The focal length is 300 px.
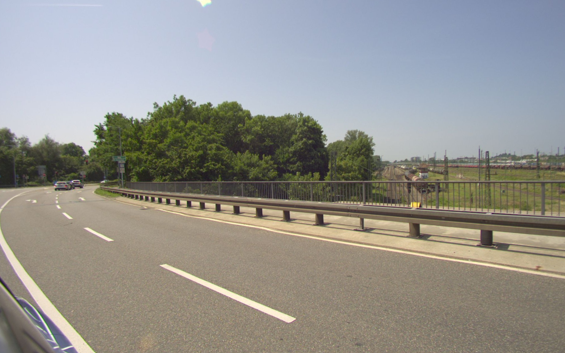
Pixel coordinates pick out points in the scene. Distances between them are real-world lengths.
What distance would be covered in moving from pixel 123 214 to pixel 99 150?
1573 inches

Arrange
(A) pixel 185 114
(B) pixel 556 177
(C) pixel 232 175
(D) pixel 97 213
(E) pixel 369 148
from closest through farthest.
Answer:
(B) pixel 556 177 → (D) pixel 97 213 → (C) pixel 232 175 → (A) pixel 185 114 → (E) pixel 369 148

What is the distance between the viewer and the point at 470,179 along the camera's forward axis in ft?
26.8

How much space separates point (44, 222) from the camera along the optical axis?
9.56 meters

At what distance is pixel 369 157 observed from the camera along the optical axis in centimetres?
7621

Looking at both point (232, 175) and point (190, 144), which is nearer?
point (190, 144)

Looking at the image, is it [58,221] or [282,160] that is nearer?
[58,221]

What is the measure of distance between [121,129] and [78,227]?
39.7 metres

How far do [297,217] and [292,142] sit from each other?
59.4 metres

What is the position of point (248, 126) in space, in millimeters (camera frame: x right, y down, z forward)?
(-6817, -9551, 58359)

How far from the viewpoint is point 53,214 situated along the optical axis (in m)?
12.2

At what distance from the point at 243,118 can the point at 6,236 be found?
58.4 m

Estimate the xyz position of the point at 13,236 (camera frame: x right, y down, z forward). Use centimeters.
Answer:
(-666, 144, 722)

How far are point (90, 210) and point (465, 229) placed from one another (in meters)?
14.8

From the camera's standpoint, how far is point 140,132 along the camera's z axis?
40739mm

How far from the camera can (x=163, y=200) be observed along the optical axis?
17.5m

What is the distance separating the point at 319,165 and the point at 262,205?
5437cm

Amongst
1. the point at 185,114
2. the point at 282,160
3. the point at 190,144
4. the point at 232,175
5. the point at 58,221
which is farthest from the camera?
the point at 282,160

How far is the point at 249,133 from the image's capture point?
65.0 metres

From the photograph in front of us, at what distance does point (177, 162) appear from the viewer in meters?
34.1

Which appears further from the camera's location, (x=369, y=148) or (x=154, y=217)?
(x=369, y=148)

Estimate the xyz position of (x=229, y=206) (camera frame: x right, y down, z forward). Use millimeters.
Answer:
(-2319, 1254, 12722)

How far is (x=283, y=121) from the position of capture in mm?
70845
